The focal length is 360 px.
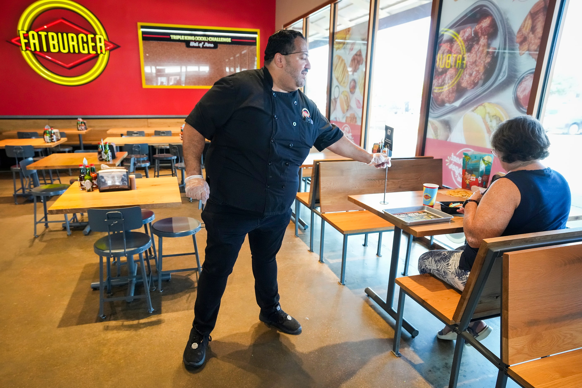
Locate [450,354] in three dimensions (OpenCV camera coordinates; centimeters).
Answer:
(99, 99, 221)

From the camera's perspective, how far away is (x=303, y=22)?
6941 millimetres

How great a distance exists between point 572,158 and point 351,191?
1.69 m

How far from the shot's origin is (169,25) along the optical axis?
7863mm

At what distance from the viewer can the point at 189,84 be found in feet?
27.3

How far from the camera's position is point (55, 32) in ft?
23.9

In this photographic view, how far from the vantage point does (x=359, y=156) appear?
236cm

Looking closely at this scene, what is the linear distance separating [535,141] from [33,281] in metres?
3.72

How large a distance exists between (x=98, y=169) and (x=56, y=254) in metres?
1.08

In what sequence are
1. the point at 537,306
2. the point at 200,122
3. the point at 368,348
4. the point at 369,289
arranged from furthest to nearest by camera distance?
1. the point at 369,289
2. the point at 368,348
3. the point at 200,122
4. the point at 537,306

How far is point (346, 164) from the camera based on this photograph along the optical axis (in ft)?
10.8

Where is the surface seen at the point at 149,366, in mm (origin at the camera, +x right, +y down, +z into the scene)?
(-817, 998, 2066)

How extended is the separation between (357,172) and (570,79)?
1.69 meters

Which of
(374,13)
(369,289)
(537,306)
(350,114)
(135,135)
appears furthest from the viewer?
(135,135)

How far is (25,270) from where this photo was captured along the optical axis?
10.6ft

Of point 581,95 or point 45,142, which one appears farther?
point 45,142

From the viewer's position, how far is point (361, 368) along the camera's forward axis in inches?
81.8

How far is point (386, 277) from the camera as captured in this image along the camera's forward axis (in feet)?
10.4

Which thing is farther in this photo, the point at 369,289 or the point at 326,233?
the point at 326,233

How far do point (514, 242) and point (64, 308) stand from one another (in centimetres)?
293

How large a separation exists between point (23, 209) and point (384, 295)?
4935 mm

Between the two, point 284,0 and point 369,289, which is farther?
point 284,0

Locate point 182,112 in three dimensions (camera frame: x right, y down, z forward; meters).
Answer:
(-2.55, -1.92, 8.43)
